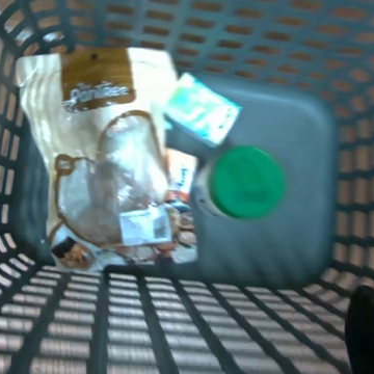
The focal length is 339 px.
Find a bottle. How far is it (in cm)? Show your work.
Location: (248, 182)
Endpoints: (195, 182), (284, 182)
Apparent size = 284 - 195 = 89 px
Real size ≈ 8.4 cm
Distance = focal length · real size / apparent size = 339 · 8.4 / 89 = 32.0 cm
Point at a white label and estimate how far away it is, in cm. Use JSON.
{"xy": [146, 224], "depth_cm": 33.6}
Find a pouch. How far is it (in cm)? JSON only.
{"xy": [108, 156], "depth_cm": 32.7}
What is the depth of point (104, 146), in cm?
32.5
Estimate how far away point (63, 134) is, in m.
0.33
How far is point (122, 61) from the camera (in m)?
0.32
